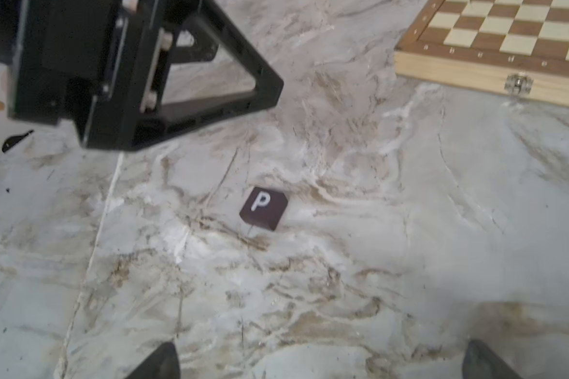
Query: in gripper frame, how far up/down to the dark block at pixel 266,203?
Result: You'd move 6.0 centimetres down.
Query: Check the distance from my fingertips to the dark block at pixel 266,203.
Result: Around 19.3 centimetres, I'd say.
